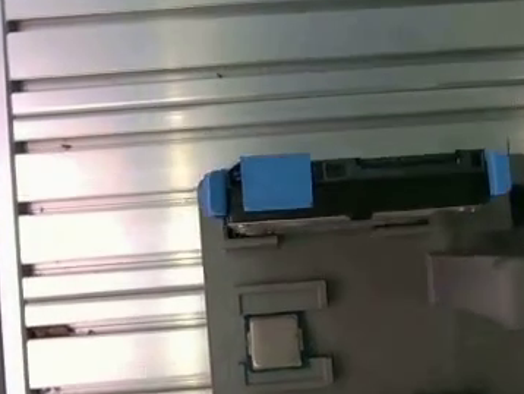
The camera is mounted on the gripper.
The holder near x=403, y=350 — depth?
About 0.367 m.
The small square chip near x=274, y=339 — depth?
About 0.356 m.
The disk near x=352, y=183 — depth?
About 0.221 m.
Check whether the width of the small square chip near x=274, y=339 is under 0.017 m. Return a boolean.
False
